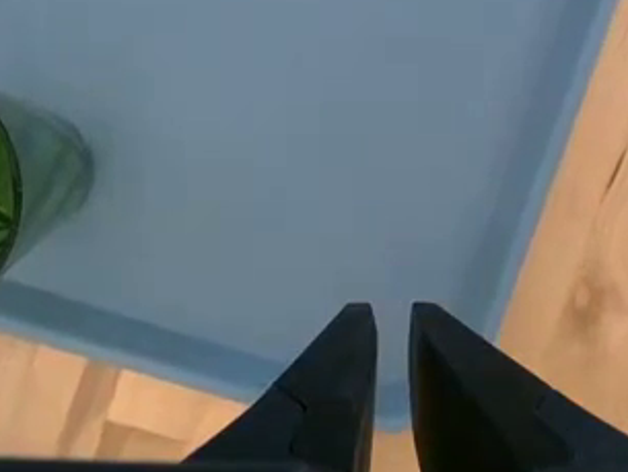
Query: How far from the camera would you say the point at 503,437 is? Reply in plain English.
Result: Its depth is about 0.063 meters.
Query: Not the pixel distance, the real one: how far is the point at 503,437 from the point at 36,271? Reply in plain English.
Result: I get 0.361 meters.
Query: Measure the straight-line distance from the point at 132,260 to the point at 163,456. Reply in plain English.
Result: The distance is about 0.117 meters.
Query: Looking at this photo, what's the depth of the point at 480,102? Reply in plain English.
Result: Approximately 0.388 meters.
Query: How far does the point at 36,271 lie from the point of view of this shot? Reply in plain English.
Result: About 0.379 meters.
